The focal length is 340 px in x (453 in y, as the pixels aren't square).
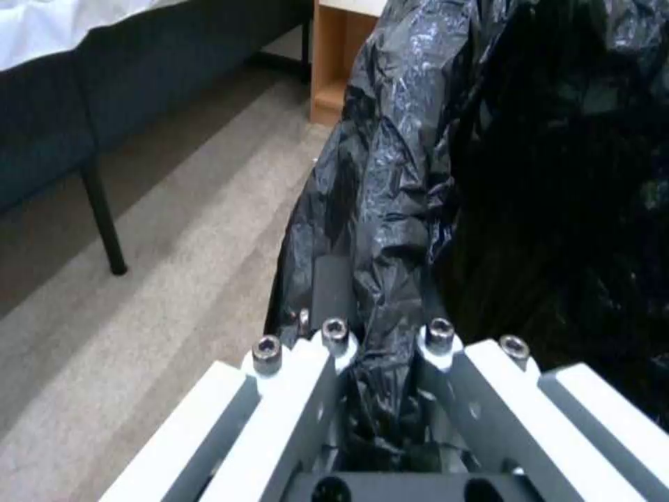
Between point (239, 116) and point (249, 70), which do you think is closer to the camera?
point (239, 116)

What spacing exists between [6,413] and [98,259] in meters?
0.244

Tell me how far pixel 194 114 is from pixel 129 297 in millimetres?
628

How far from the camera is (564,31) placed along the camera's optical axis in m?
0.145

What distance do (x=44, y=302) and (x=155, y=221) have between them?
0.227 m

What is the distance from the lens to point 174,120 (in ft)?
3.416

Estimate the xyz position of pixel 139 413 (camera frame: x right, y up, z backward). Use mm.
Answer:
(-275, -173, -474)

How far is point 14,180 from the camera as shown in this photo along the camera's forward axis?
1.341 ft

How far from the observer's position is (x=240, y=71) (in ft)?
4.501

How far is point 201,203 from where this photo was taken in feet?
2.611

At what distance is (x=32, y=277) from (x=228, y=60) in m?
0.519

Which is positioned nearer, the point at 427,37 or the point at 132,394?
the point at 427,37

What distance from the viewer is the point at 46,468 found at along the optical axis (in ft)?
1.370

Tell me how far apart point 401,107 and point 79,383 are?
575 millimetres

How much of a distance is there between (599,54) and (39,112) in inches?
21.84

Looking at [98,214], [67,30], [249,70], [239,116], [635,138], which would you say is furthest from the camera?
[249,70]

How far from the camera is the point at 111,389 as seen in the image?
19.29 inches

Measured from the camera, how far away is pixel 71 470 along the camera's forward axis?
42.0cm

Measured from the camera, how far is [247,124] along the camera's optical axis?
1.081 m

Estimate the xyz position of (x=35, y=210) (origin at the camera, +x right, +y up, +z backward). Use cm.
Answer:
(-62.6, 6.0, -70.2)

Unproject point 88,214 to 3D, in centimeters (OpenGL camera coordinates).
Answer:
(-52.3, 5.5, -71.6)

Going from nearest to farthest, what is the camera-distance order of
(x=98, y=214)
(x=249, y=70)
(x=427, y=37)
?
1. (x=427, y=37)
2. (x=98, y=214)
3. (x=249, y=70)

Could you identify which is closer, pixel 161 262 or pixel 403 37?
pixel 403 37
